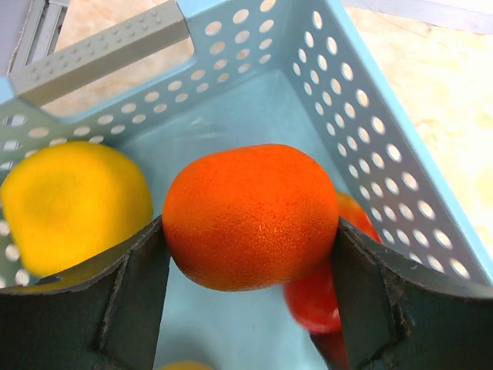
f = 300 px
A tight bounding box around the smooth yellow ball fruit near <75, 200> must grow to also include the orange fruit near <250, 212>. Which side edge has to be pushed outward, the right or left one?
right
If someone looks at a mirrored copy of this photo, which side, left or right, should they search for the smooth yellow ball fruit near <75, 200>?
right
